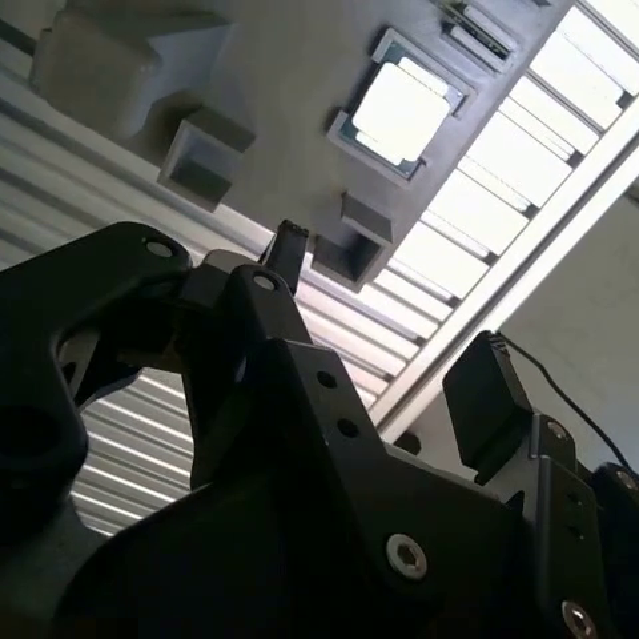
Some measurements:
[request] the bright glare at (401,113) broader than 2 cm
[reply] Yes
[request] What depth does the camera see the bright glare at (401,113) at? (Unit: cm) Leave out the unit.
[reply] 28.0
